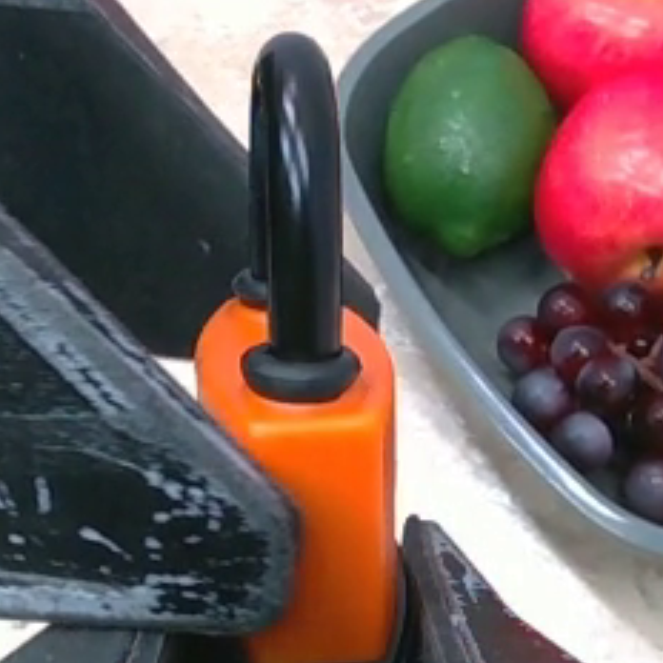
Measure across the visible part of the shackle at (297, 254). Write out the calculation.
Actual size ≈ 3.2 cm
Edge pixels: (297, 35), (297, 401)
Size in pixels = 401 − 35 = 366 px
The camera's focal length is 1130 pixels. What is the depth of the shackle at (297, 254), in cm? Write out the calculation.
Depth = focal length × actual size / size in pixels = 1130 × 3.2 / 366 = 9.9 cm
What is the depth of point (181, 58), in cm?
54.5
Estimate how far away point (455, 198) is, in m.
0.406
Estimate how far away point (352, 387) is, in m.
0.101
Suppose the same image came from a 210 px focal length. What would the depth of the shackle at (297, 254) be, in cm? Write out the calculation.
Depth = focal length × actual size / size in pixels = 210 × 3.2 / 366 = 1.8 cm
